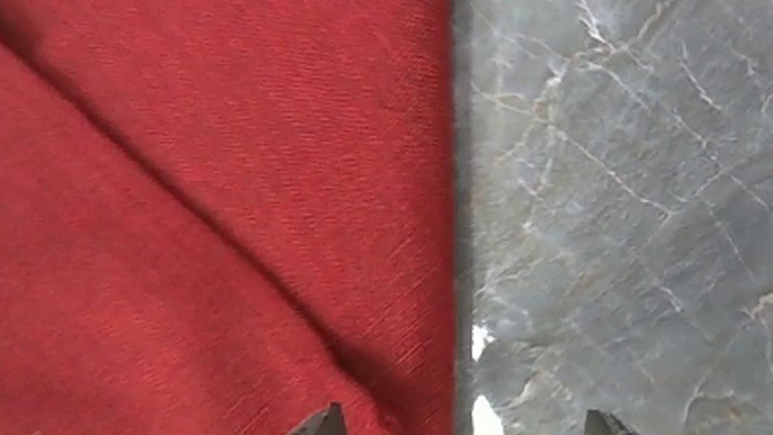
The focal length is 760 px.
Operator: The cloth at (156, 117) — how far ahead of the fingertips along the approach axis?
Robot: 9.5 cm
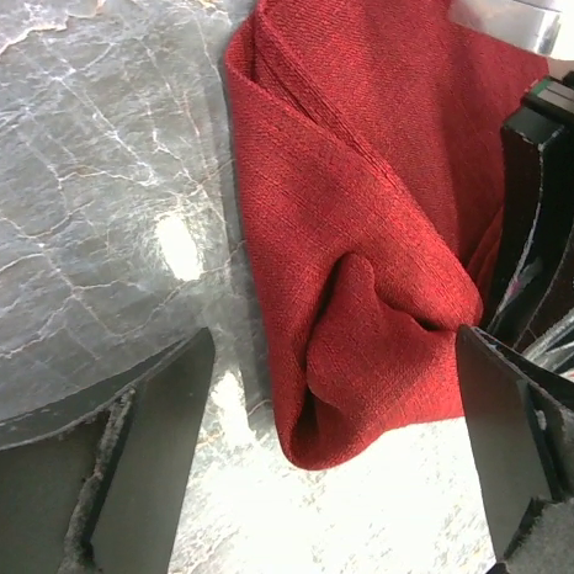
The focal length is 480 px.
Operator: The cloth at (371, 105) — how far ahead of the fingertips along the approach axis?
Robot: 8.5 cm
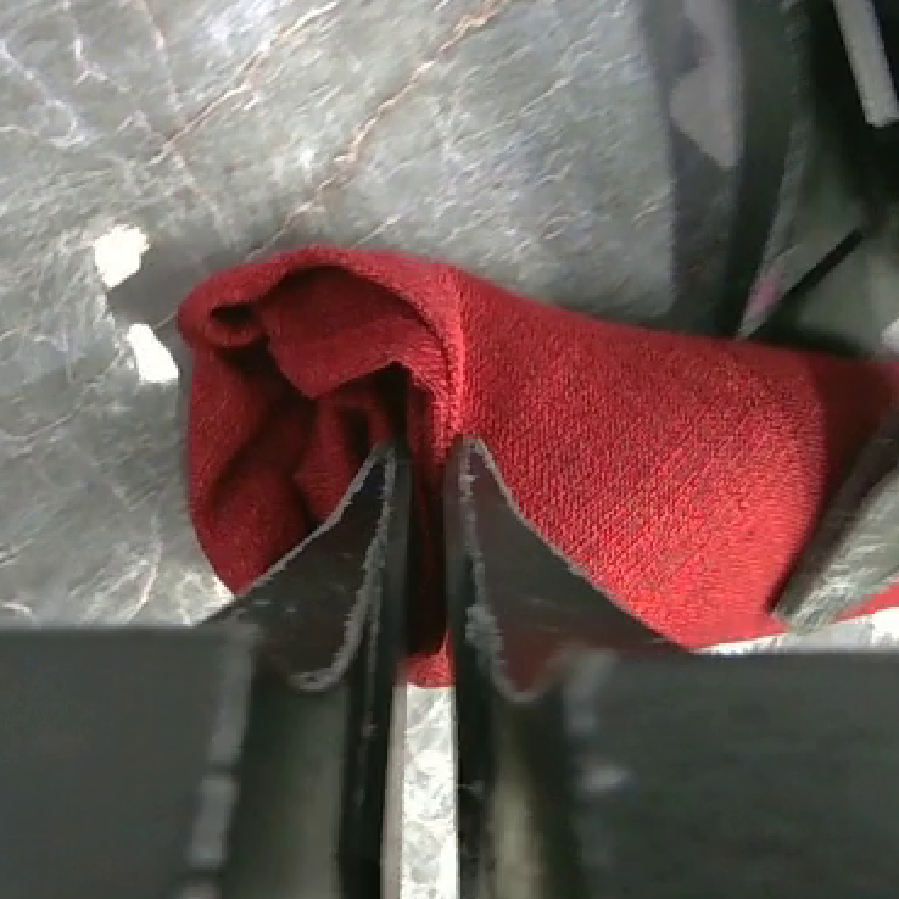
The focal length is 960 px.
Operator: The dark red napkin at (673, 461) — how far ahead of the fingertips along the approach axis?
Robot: 0.9 cm
